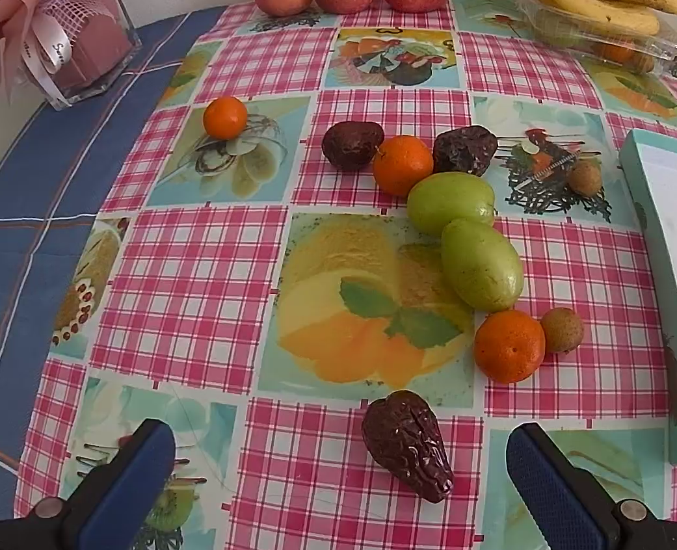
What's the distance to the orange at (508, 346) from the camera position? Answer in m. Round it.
It's 0.17 meters away.
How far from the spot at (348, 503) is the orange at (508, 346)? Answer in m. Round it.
The distance is about 0.11 meters.
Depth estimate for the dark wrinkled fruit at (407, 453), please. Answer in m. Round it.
The dark wrinkled fruit at (407, 453) sits about 0.16 meters away.
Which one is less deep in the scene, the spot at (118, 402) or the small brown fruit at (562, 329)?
The small brown fruit at (562, 329), it seems.
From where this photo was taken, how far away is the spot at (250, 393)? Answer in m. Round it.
It's 0.21 meters away.
